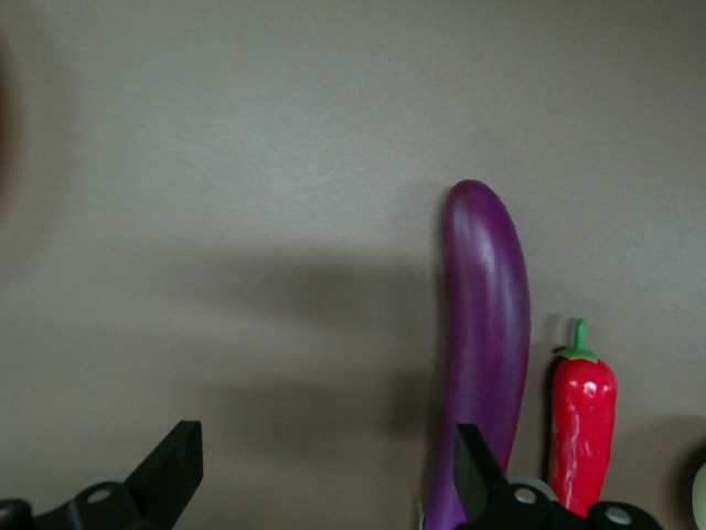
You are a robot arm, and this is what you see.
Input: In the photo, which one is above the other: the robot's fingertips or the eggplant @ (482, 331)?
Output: The eggplant @ (482, 331).
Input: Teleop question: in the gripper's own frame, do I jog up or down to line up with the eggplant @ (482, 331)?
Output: Up.
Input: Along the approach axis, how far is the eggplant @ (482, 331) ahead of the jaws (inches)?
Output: 1.7 in.
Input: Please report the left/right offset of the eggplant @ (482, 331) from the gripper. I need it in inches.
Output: Right: 2.8 in.
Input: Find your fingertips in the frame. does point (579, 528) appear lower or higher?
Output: Lower.
